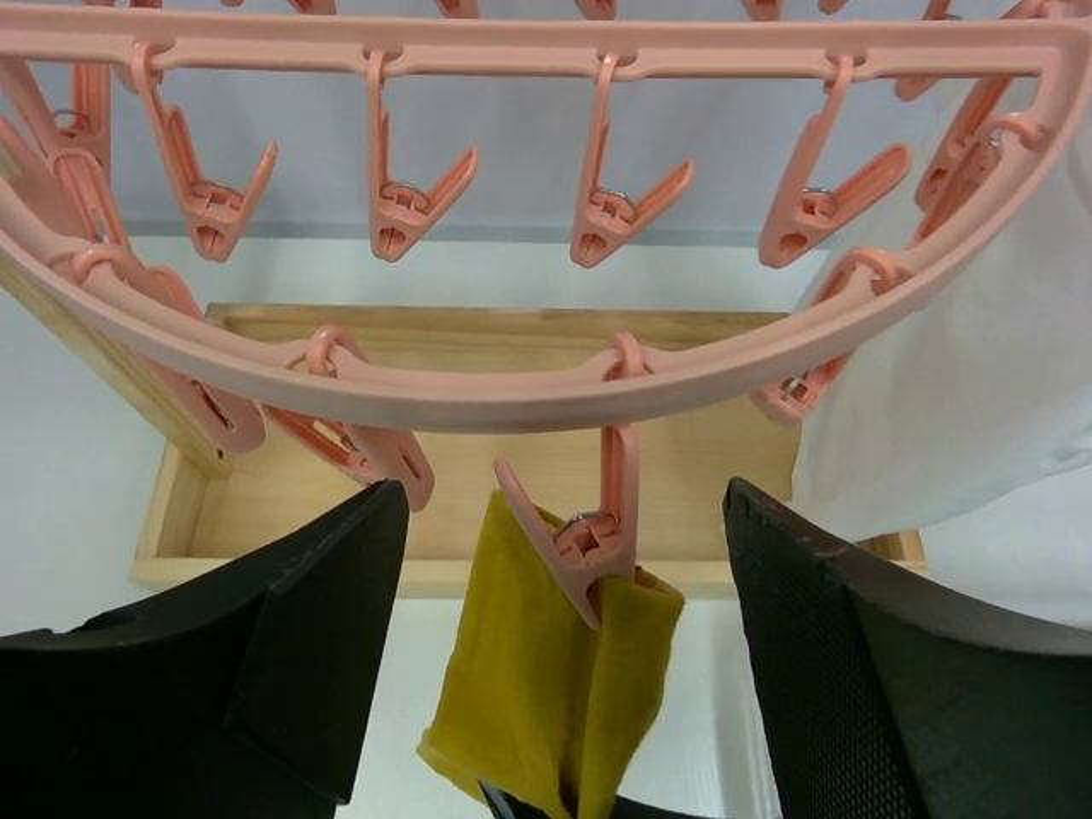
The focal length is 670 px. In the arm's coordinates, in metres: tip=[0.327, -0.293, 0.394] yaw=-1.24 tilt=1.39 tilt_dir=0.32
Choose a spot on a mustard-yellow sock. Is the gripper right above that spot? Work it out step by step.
Mustard-yellow sock: at (548, 708)
Spot straight below the gripper: (559, 496)
Offset right in the picture ≈ 0.002 m
Offset up in the picture ≈ -0.035 m
Picture right, in the arm's axes = (cos(yaw), sin(yaw)) = (cos(-1.24), sin(-1.24)) = (0.325, -0.946)
Picture up, in the arm's axes = (-sin(yaw), cos(yaw)) = (0.946, 0.325)
Move = offset right * picture right + offset up * picture up = 0.002 * (0.325, -0.946) + (-0.035) * (0.946, 0.325) = (-0.032, -0.013) m
Target = tip + move = (0.327, -0.293) + (-0.032, -0.013) = (0.295, -0.306) m
Distance to move = sqrt((-0.032)^2 + (-0.013)^2) = 0.035 m
Lined up (within 0.02 m)? 0.035 >= 0.02, so no
